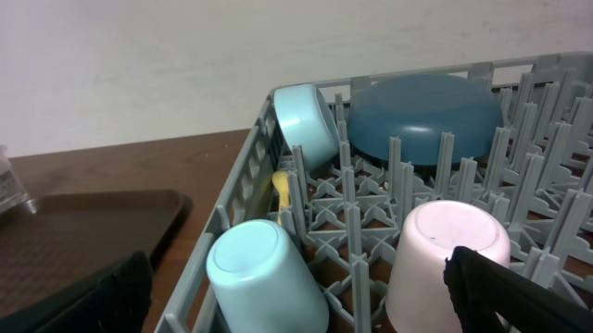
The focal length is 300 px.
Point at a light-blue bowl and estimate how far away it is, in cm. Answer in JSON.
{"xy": [306, 120], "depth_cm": 35.1}
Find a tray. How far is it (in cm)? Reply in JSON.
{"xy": [530, 185], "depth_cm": 26.6}
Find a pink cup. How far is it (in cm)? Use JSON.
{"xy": [446, 225], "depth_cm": 17.8}
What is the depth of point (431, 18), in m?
0.51
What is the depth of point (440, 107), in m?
0.35
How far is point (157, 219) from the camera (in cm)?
40.6
